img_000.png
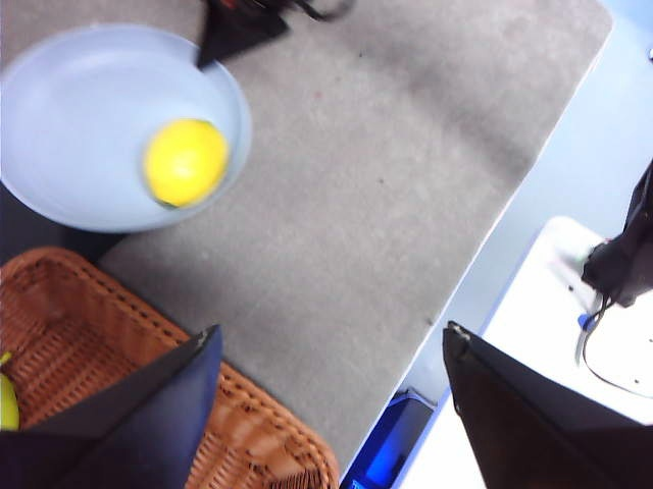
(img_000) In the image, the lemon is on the left.
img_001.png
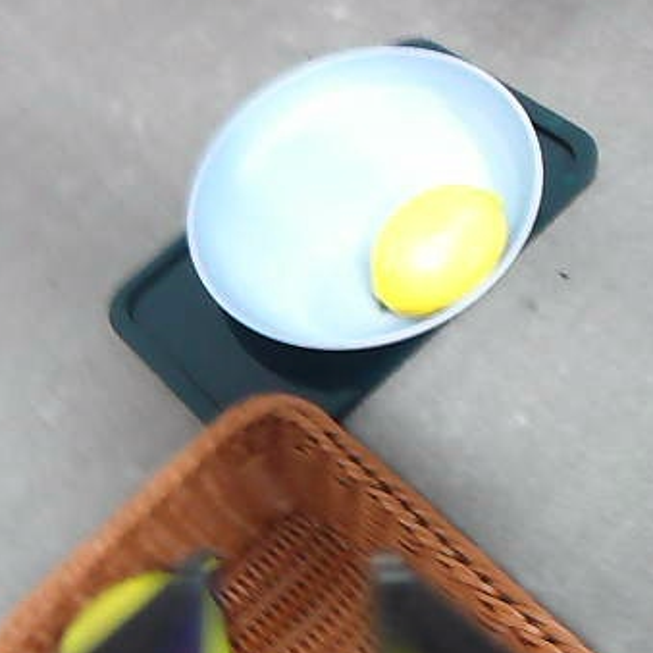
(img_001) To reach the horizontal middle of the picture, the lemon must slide left.
